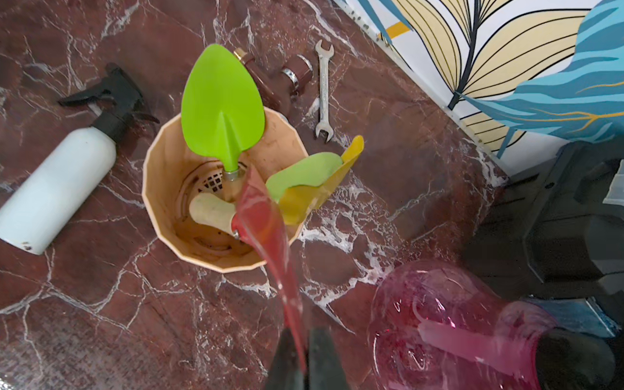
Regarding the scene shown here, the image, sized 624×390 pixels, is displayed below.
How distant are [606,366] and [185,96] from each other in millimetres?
321

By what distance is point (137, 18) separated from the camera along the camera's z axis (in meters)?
0.390

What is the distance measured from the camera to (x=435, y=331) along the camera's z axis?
0.329 meters

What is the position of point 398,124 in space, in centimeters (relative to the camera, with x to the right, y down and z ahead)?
(12.8, -10.0, 48.4)

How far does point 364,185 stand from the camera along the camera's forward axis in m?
0.445

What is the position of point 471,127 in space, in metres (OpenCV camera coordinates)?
(0.268, -0.108, 0.551)

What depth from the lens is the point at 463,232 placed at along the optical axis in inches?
18.89

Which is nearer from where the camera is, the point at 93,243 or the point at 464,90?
the point at 93,243

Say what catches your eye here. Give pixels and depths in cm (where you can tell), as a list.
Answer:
- pink spray bottle (450, 344): 31.4 cm
- peach pot (158, 194)
- silver wrench (323, 90): 44.9 cm
- yellow scoop (332, 181)
- lime-green trowel (222, 107): 27.2 cm

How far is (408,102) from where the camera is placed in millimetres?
500

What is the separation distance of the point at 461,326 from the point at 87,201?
0.381m

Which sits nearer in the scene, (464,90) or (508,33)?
(508,33)

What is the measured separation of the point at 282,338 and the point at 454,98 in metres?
0.536

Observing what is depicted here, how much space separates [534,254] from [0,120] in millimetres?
574

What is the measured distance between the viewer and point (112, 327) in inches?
12.78

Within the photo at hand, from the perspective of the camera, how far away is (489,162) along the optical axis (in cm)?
52.6

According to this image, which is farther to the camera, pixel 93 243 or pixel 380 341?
pixel 380 341

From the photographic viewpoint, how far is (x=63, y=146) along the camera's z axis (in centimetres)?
30.1
